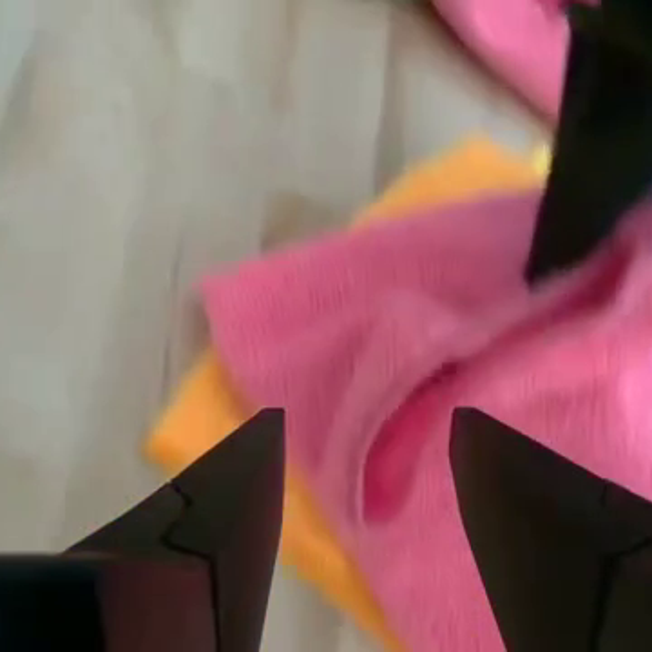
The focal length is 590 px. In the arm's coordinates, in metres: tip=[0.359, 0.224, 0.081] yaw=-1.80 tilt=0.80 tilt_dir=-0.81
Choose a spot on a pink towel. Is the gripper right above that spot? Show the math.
Pink towel: pixel (384, 326)
Spot straight below the gripper: (207, 458)
Gap right in the image ≈ 0.043 m
Gap up in the image ≈ 0.041 m
Image right, in the arm's axes = (cos(yaw), sin(yaw)) = (cos(-1.80), sin(-1.80)) = (-0.227, -0.974)
Image up, in the arm's axes = (-sin(yaw), cos(yaw)) = (0.974, -0.227)
Move = gap right * image right + gap up * image up = 0.043 * (-0.227, -0.974) + 0.041 * (0.974, -0.227) = (0.030, -0.051) m
Goal = tip + move = (0.359, 0.224) + (0.030, -0.051) = (0.389, 0.173) m
Length of the move = sqrt(0.030^2 + (-0.051)^2) = 0.059 m
Lined up (within 0.02 m)? 0.059 >= 0.02, so no
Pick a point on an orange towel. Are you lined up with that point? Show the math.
Orange towel: pixel (477, 171)
Spot straight below the gripper: (207, 458)
Gap right in the image ≈ 0.101 m
Gap up in the image ≈ 0.120 m
Image right, in the arm's axes = (cos(yaw), sin(yaw)) = (cos(-1.80), sin(-1.80)) = (-0.227, -0.974)
Image up, in the arm's axes = (-sin(yaw), cos(yaw)) = (0.974, -0.227)
Move = gap right * image right + gap up * image up = 0.101 * (-0.227, -0.974) + 0.120 * (0.974, -0.227) = (0.094, -0.126) m
Goal = tip + move = (0.359, 0.224) + (0.094, -0.126) = (0.453, 0.098) m
Length of the move = sqrt(0.094^2 + (-0.126)^2) = 0.157 m
Lined up (within 0.02 m)? 0.157 >= 0.02, so no
